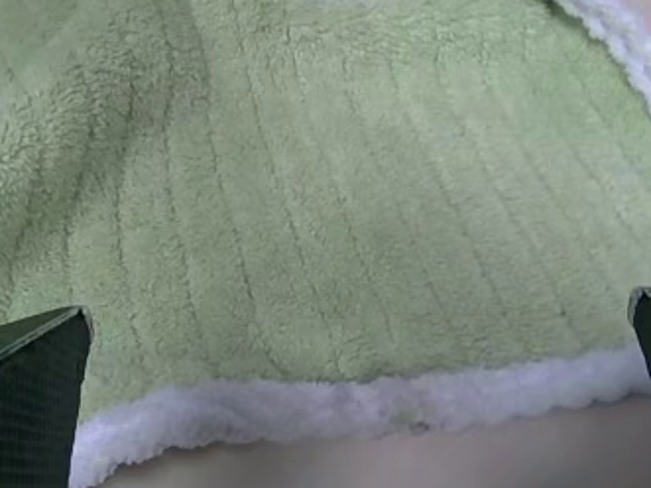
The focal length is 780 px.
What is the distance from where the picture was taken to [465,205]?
0.17m

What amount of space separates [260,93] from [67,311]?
3.88 inches

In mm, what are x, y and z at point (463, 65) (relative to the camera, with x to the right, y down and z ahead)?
(35, -45, 200)

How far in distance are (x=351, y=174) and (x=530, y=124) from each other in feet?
0.16

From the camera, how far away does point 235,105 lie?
18.0cm

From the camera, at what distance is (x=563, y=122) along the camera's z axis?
0.625 feet

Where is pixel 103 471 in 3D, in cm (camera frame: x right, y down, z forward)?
(-3.9, 4.0, 13.2)

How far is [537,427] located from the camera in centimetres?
14.4

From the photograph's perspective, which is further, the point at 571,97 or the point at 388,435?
the point at 571,97

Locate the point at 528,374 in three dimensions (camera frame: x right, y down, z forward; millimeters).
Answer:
(38, 25, 149)

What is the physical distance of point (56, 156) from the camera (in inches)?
6.13

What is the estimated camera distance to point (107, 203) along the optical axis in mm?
159

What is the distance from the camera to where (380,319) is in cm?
15.3

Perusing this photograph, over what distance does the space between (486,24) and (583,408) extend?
0.361 feet

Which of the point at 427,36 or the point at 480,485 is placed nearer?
the point at 480,485

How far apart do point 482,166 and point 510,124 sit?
0.053 feet

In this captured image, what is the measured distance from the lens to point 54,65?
17.0 centimetres

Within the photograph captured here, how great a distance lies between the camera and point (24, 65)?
0.593 feet

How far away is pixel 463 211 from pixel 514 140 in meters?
0.03

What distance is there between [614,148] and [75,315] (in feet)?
0.45
